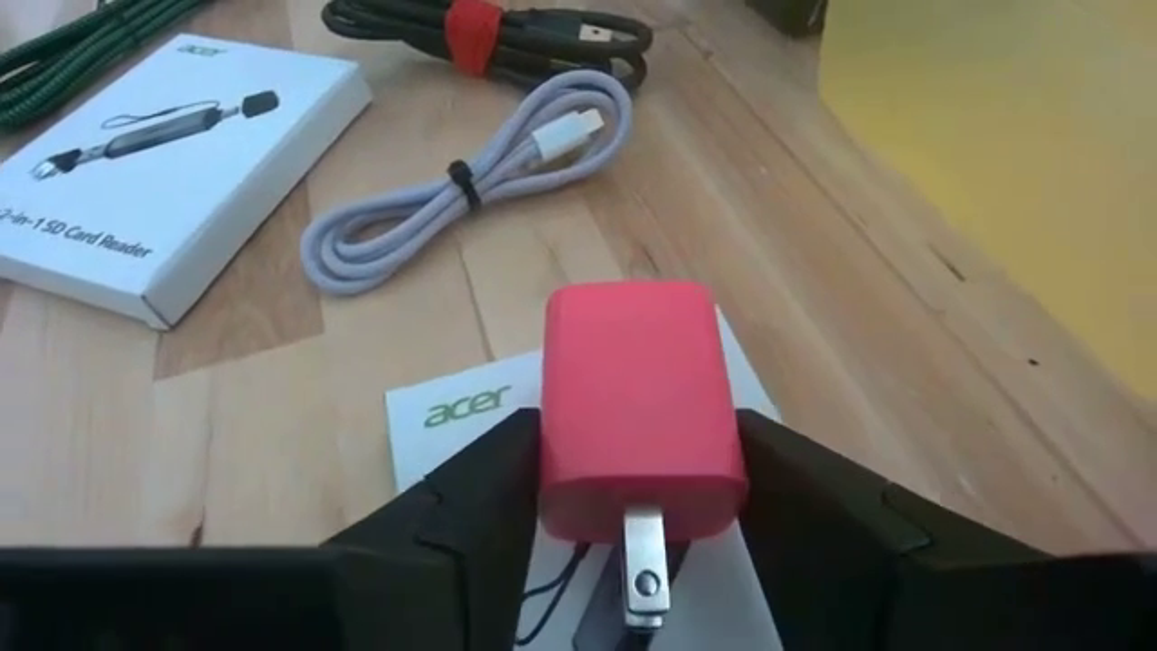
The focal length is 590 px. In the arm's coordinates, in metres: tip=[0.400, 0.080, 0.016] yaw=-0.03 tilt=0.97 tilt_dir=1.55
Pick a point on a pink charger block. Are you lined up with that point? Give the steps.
Pink charger block: at (637, 407)
Where the gripper would land if lowered vertically: (636, 428)
Error right in the picture ≈ -0.001 m
Error up in the picture ≈ -0.004 m
Picture right, in the arm's axes = (cos(yaw), sin(yaw)) = (cos(-0.03), sin(-0.03)) = (1.000, -0.030)
Picture up, in the arm's axes = (-sin(yaw), cos(yaw)) = (0.030, 1.000)
Move = error right × picture right + error up × picture up = -0.001 × (1.000, -0.030) + (-0.004) × (0.030, 1.000) = (-0.001, -0.004) m
Goal = tip + move = (0.400, 0.080) + (-0.001, -0.004) = (0.399, 0.076) m
Length of the move = √((-0.001)² + (-0.004)²) = 0.004 m
Lined up (within 0.02 m)? 0.004 < 0.02, so yes
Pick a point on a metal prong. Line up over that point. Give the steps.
Metal prong: at (642, 561)
Where the gripper would land if lowered vertically: (636, 428)
Error right in the picture ≈ 0.000 m
Error up in the picture ≈ -0.025 m
Picture right, in the arm's axes = (cos(yaw), sin(yaw)) = (cos(-0.03), sin(-0.03)) = (1.000, -0.030)
Picture up, in the arm's axes = (-sin(yaw), cos(yaw)) = (0.030, 1.000)
Move = error right × picture right + error up × picture up = 0.000 × (1.000, -0.030) + (-0.025) × (0.030, 1.000) = (-0.001, -0.025) m
Goal = tip + move = (0.400, 0.080) + (-0.001, -0.025) = (0.399, 0.055) m
Length of the move = √((-0.001)² + (-0.025)²) = 0.025 m
Already lined up (within 0.02 m)? 0.025 ≥ 0.02, so no
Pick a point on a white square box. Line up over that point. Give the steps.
White square box: at (454, 415)
Where the gripper would land if lowered vertically: (636, 428)
Error right in the picture ≈ -0.038 m
Error up in the picture ≈ 0.012 m
Picture right, in the arm's axes = (cos(yaw), sin(yaw)) = (cos(-0.03), sin(-0.03)) = (1.000, -0.030)
Picture up, in the arm's axes = (-sin(yaw), cos(yaw)) = (0.030, 1.000)
Move = error right × picture right + error up × picture up = -0.038 × (1.000, -0.030) + 0.012 × (0.030, 1.000) = (-0.038, 0.013) m
Goal = tip + move = (0.400, 0.080) + (-0.038, 0.013) = (0.362, 0.093) m
Length of the move = √((-0.038)² + 0.013²) = 0.040 m
Already lined up (within 0.02 m)? 0.040 ≥ 0.02, so no
